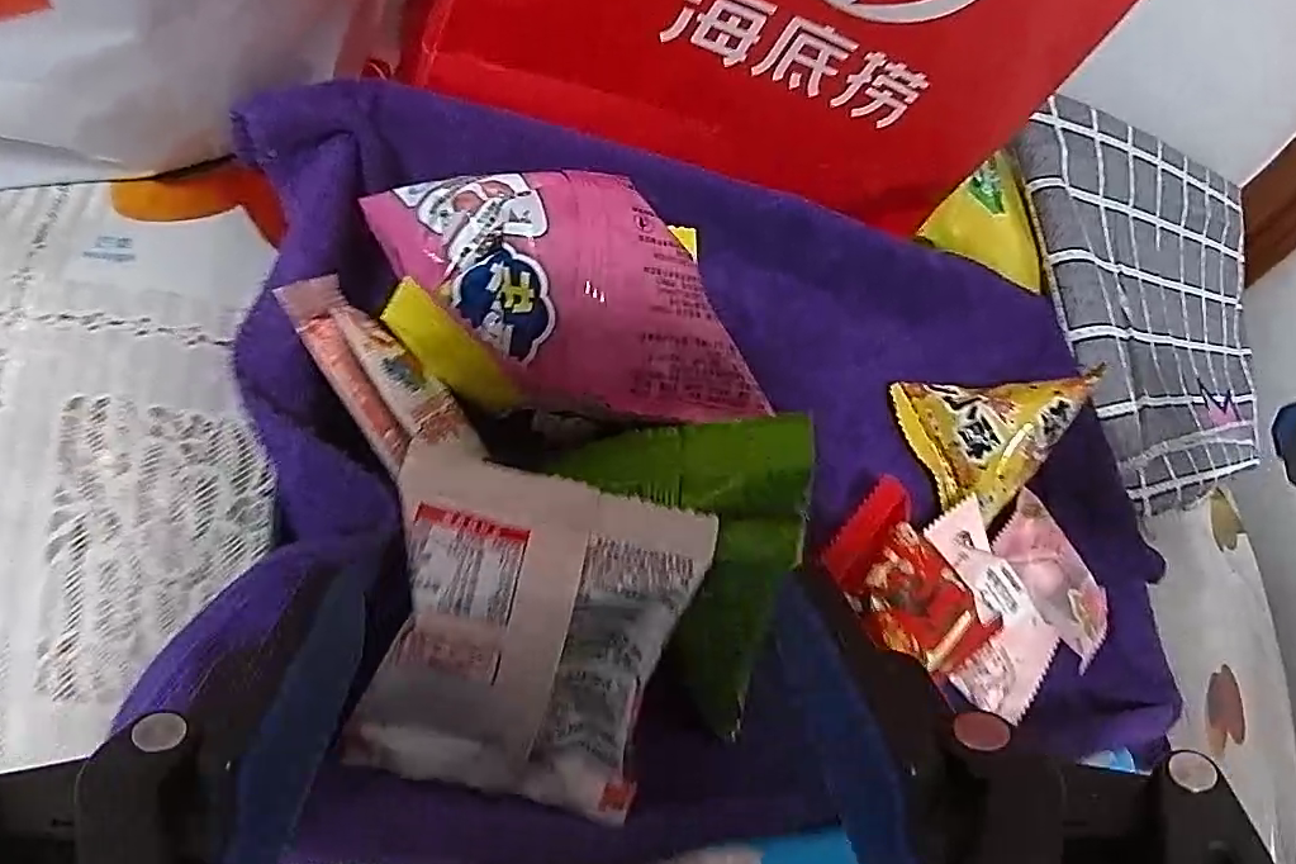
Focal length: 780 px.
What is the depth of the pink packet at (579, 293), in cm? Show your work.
Real span ≈ 5.4 cm
Edges: (499, 368), (662, 217)
Span in the image = √((662 - 499)² + (368 - 217)²) = 222 px
Distance from the camera = focal length · real span / span in the image = 780 · 5.4 / 222 = 19.0 cm
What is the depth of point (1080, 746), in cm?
19.8
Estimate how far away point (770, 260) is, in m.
0.28
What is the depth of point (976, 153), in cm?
27.1
